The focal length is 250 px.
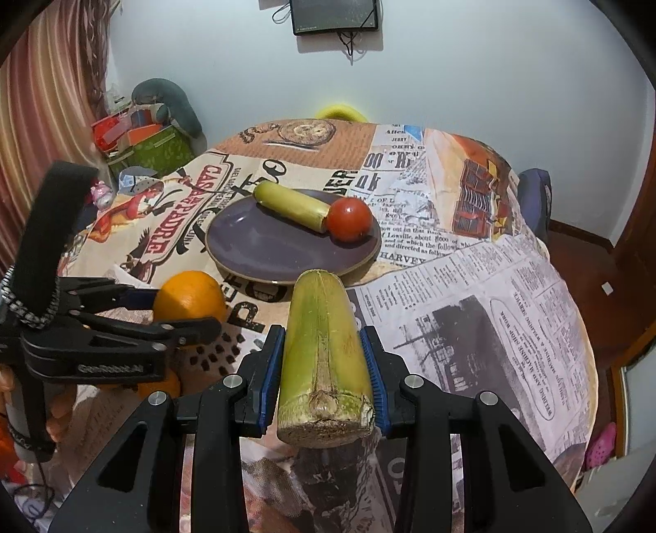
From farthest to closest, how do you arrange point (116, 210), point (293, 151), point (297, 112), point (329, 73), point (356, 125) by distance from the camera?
1. point (297, 112)
2. point (329, 73)
3. point (356, 125)
4. point (293, 151)
5. point (116, 210)

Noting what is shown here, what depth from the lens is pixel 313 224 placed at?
28.1 cm

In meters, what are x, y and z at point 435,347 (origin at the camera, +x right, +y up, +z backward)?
(0.088, -0.065, -0.187)

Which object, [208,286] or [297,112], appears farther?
[297,112]

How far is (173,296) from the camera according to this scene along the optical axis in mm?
155

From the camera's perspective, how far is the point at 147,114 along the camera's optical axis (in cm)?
103.0

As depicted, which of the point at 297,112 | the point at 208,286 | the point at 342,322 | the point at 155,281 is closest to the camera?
the point at 342,322

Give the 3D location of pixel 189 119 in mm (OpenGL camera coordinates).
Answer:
(-823, 893, -1176)

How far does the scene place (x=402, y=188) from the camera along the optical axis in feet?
1.176

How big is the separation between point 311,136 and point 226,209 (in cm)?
31.2

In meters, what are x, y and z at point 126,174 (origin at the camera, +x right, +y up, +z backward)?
(-0.600, 0.281, -0.547)

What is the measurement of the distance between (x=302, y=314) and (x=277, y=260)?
159 millimetres

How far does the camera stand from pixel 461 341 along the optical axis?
18.8cm

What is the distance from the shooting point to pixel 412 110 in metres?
1.031

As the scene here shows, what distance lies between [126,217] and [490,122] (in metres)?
1.450

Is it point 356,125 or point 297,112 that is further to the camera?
point 297,112

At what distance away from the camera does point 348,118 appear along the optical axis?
111.5cm

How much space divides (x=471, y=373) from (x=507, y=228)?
0.747ft

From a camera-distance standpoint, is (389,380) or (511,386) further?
(511,386)

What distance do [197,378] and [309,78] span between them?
1334 mm

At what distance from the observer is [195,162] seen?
0.432 m

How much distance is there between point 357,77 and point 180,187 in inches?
41.17

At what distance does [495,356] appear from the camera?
0.570ft
